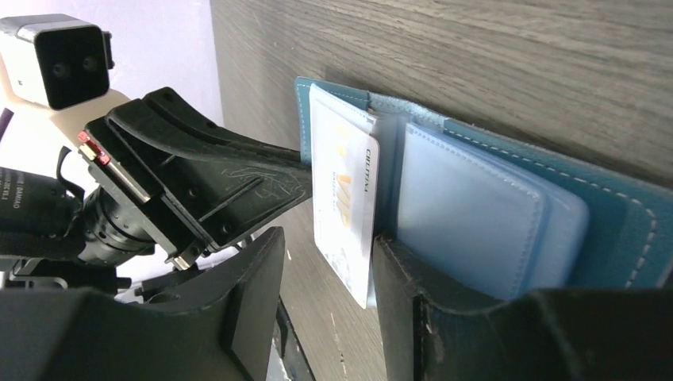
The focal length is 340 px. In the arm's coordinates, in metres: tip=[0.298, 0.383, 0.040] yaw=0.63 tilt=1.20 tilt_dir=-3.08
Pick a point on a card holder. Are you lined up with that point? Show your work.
Card holder: pixel (624, 254)
Where the gripper would land if lowered straight down: (344, 232)
Offset right in the image ≈ 0.094 m
Offset up in the image ≈ 0.033 m, after correcting for the viewing angle (in raw pixels, the point is below the landing spot)
Image right, in the arm's axes = (cos(yaw), sin(yaw)) = (cos(0.63), sin(0.63)) = (0.808, 0.589)
Image up, in the arm's axes = (-sin(yaw), cos(yaw)) = (-0.589, 0.808)
Move = offset right · image right + offset up · image up = 0.094 · (0.808, 0.589) + 0.033 · (-0.589, 0.808) = (0.057, 0.082) m
Target = tip + move = (0.298, 0.383) + (0.057, 0.082) = (0.355, 0.465) m
Length of the move = √(0.057² + 0.082²) = 0.100 m
Lined up (within 0.02 m)? 0.100 ≥ 0.02, so no
